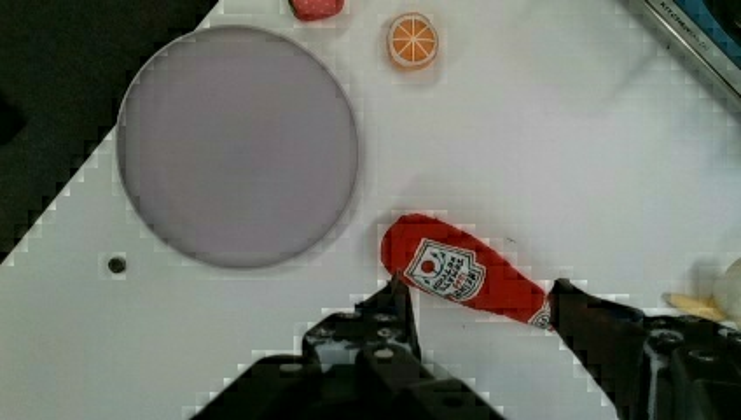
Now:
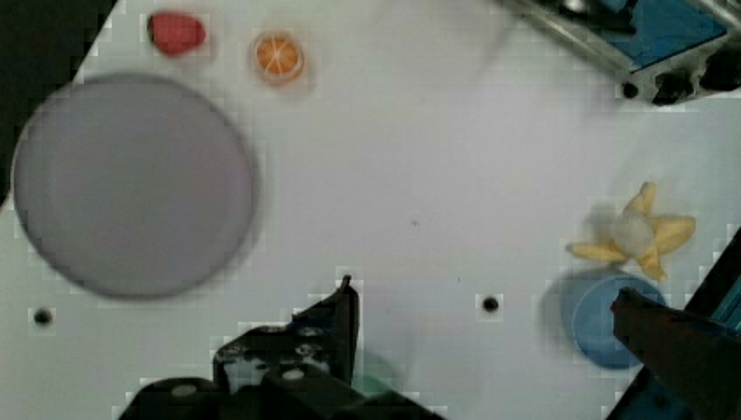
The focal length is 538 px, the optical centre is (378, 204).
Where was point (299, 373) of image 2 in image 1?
on the gripper
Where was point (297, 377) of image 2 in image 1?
on the gripper
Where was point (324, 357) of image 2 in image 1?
on the gripper
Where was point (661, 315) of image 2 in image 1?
on the gripper
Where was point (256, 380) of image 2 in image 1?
on the gripper
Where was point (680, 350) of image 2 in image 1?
on the gripper
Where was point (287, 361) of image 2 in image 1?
on the gripper
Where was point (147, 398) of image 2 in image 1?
on the gripper
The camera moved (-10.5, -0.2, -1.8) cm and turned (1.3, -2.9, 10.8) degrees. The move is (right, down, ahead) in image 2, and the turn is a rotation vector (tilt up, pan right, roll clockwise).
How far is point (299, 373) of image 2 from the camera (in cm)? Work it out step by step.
In image 1: it moves with the camera, so can't triangulate
Estimated depth ≈ 10.1 cm
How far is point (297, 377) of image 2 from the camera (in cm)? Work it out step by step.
In image 1: it moves with the camera, so can't triangulate
Estimated depth ≈ 10.0 cm
